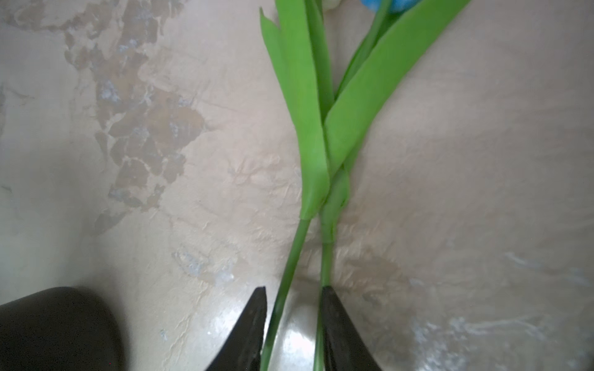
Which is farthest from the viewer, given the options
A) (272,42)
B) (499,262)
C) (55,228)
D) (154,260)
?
(55,228)

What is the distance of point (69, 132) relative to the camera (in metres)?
0.167

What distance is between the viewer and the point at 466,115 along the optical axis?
9.0 centimetres

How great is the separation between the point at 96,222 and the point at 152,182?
0.059m

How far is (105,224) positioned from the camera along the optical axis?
0.149 meters

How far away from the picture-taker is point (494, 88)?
0.087 metres

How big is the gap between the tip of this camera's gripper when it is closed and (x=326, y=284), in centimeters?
1.9

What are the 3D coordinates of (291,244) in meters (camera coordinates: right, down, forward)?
(-0.001, 0.030, 0.109)

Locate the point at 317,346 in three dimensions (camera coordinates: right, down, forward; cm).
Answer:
(1.2, 7.4, 10.1)

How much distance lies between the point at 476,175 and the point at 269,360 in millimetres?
127

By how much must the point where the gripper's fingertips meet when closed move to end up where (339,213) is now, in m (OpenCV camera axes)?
(0.023, -0.036, 0.008)

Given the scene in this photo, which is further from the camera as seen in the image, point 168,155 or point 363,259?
point 168,155

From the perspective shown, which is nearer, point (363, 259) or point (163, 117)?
point (363, 259)

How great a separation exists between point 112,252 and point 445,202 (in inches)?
8.00

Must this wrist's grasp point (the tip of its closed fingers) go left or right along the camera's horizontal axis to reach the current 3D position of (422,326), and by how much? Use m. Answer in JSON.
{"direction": "right", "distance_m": 0.057}

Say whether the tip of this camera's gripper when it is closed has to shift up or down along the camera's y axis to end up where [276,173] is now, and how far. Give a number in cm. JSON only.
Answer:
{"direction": "up", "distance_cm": 5.5}

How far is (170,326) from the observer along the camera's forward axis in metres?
0.128

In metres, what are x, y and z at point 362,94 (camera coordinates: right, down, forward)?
(0.029, -0.036, 0.090)

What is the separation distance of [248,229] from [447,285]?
0.314ft

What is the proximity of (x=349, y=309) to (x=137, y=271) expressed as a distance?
135mm

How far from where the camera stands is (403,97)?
0.318 ft

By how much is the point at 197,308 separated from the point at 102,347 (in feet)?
0.220

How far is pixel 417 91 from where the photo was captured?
0.096m

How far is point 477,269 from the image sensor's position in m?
0.086

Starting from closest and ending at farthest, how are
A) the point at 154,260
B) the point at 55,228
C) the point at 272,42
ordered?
the point at 272,42 < the point at 154,260 < the point at 55,228

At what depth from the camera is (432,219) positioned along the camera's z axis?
9.1 centimetres
